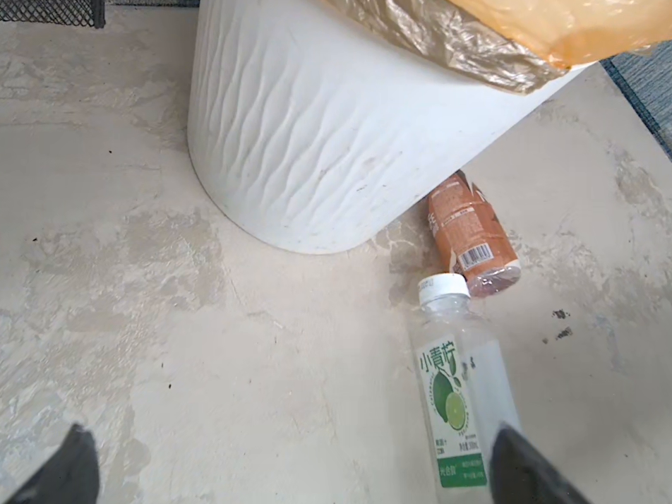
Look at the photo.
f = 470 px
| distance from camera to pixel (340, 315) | 41.0 centimetres. |
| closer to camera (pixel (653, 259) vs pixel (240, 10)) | Pixel (240, 10). |
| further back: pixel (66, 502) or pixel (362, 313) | Pixel (362, 313). |
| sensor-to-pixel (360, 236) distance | 39.5 centimetres. |
